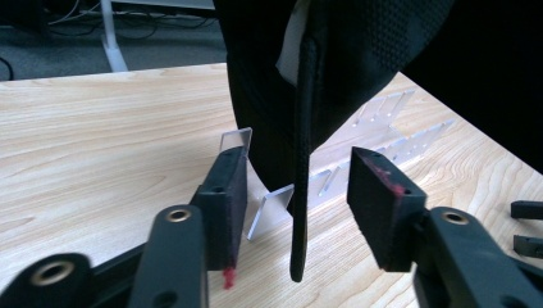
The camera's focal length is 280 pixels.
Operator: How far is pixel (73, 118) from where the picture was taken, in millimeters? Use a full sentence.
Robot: In camera coordinates, pixel (73, 118) has a depth of 279 mm.
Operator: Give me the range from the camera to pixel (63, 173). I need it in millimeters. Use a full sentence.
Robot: As far as I can tell, pixel (63, 173) is 236 mm from the camera.
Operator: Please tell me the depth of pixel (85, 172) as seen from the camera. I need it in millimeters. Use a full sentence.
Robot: From the viewpoint of this photo, pixel (85, 172) is 243 mm away.
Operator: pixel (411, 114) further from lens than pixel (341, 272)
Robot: yes
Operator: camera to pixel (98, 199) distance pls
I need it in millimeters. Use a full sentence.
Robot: The depth at pixel (98, 199) is 229 mm.
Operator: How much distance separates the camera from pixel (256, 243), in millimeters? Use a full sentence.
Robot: The estimated depth of pixel (256, 243) from the camera is 240 mm.
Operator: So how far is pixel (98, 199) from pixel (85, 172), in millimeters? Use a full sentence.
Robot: In the real scene, pixel (98, 199) and pixel (85, 172) are separated by 33 mm, point to point.
